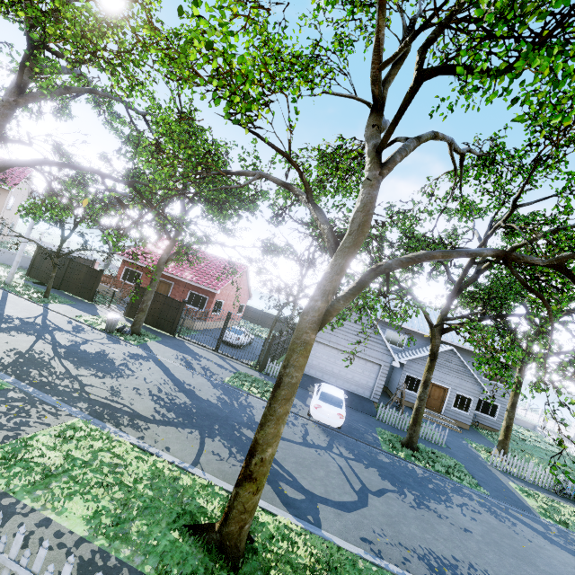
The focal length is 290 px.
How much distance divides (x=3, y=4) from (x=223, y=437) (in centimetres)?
1734

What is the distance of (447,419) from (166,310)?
2286 cm

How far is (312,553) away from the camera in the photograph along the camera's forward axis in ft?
20.4

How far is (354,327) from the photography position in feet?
65.5

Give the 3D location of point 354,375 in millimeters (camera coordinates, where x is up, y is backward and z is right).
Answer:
(-6013, -19734, 4594)

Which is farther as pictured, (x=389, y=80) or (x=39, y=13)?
(x=39, y=13)

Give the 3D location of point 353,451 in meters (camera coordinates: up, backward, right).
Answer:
(-6.95, -12.19, 2.80)

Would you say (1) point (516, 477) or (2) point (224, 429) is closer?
(2) point (224, 429)

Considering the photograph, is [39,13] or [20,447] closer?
[20,447]

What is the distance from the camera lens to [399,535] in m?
7.94

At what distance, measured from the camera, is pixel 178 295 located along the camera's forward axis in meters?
26.1

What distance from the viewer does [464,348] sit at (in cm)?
2550

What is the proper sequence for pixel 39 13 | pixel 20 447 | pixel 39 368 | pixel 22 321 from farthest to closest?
pixel 22 321, pixel 39 368, pixel 39 13, pixel 20 447

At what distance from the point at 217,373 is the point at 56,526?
11.0 meters

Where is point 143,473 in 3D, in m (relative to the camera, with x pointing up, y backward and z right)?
(-4.43, -6.86, -3.44)

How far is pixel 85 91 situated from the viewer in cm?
1098

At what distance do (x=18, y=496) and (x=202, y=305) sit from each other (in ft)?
68.4

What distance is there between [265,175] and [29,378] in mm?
9827

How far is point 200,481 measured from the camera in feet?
23.9

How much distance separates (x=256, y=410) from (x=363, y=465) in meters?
4.89

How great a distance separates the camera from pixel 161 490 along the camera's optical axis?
6504 millimetres

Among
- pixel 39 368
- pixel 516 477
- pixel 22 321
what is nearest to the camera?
pixel 39 368

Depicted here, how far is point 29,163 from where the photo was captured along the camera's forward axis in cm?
948
